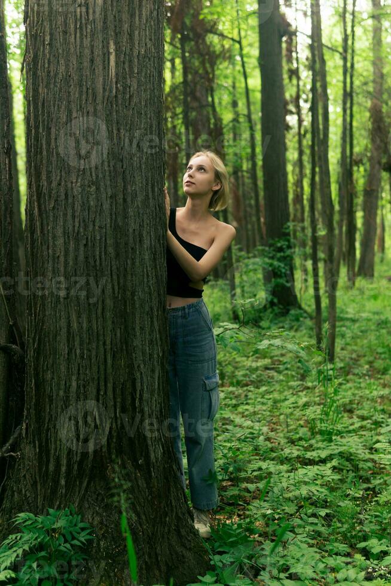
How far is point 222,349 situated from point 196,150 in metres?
4.05

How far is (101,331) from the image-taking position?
8.18 ft

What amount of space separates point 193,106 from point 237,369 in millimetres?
6167

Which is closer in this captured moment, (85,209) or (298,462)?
(85,209)

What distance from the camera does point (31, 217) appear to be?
99.6 inches

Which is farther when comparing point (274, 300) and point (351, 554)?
point (274, 300)

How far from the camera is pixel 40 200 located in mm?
2473

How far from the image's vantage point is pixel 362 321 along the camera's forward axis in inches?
394

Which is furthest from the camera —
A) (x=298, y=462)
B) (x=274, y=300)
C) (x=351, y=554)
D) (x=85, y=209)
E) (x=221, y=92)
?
(x=221, y=92)

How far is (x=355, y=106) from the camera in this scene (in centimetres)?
1992

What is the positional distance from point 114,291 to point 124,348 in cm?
28

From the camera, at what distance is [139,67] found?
251 cm

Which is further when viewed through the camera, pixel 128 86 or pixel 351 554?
pixel 351 554

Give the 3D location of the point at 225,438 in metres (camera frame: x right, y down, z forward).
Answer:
(0.24, 1.18, 4.30)

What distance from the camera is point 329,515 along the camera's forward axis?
3404 millimetres

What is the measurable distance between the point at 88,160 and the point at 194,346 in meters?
1.20

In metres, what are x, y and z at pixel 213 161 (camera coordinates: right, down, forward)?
(0.11, -0.80, 3.24)

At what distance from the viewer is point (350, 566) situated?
102 inches

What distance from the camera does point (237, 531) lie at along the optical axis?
2.87 meters

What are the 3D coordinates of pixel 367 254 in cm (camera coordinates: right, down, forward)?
(617, -138, 1906)

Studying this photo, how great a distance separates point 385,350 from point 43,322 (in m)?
6.32

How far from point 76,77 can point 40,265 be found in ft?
2.85

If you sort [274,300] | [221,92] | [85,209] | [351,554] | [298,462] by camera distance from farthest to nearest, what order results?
[221,92] → [274,300] → [298,462] → [351,554] → [85,209]
